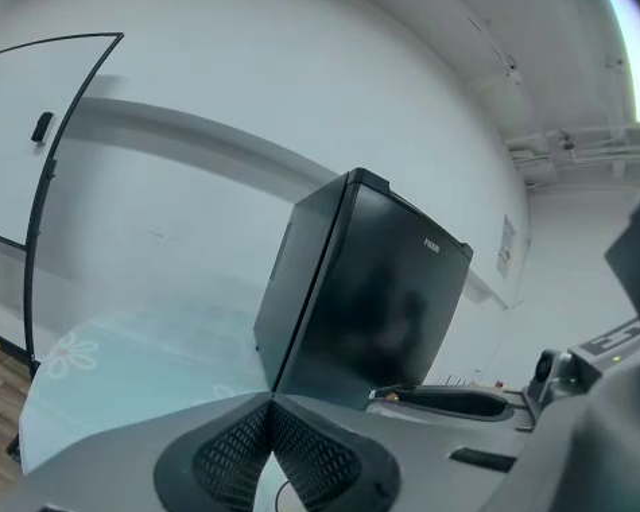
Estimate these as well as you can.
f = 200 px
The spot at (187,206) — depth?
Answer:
73.8 centimeters
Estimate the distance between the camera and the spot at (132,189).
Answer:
63.2 centimeters
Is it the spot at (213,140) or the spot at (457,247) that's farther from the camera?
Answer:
the spot at (213,140)
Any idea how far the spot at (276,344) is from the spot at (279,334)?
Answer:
2.1 centimeters
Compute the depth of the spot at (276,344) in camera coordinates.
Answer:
38.9 centimeters
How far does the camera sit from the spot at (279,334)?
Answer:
39.4 centimeters
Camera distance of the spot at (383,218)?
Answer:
35.4 centimeters
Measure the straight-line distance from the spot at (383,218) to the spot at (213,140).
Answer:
81.4 centimeters
